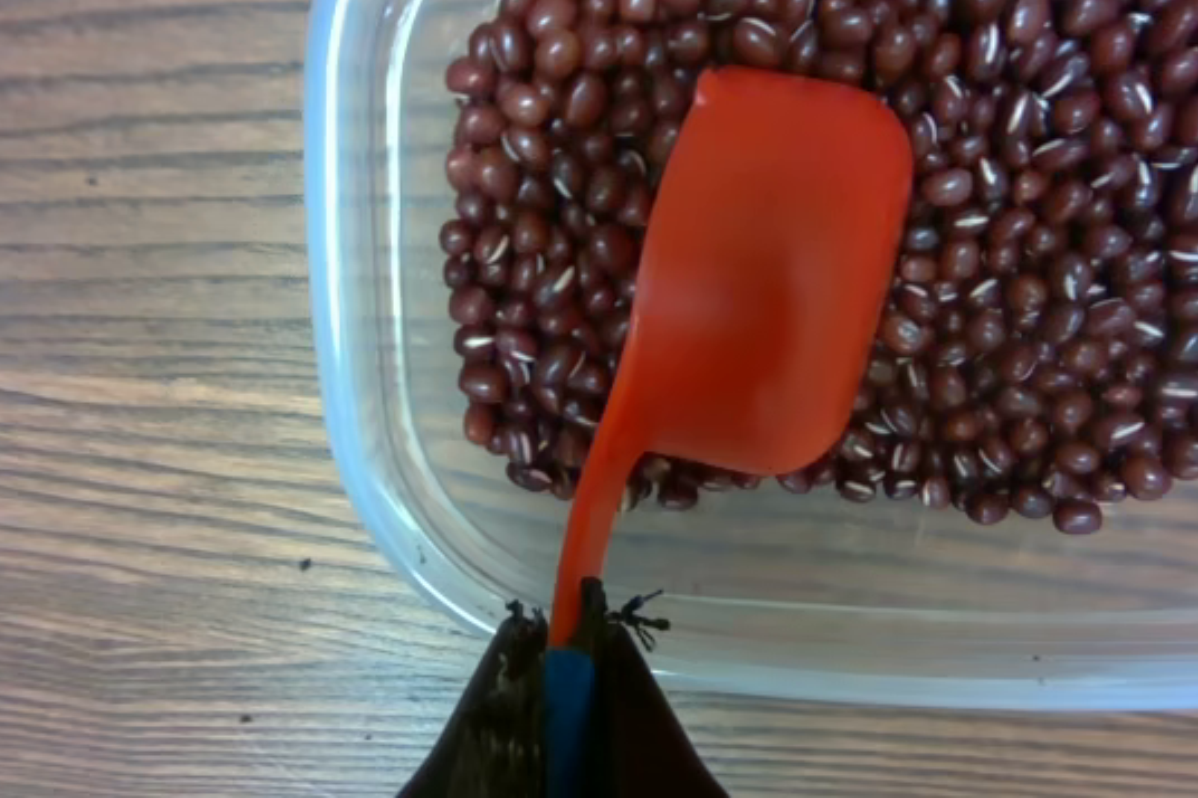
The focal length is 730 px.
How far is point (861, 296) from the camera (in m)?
0.106
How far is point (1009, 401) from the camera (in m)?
0.124
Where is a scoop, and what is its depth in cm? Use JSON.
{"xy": [781, 204], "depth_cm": 10.4}
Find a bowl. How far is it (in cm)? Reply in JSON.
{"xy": [866, 604], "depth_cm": 17.6}
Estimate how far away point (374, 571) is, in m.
0.181
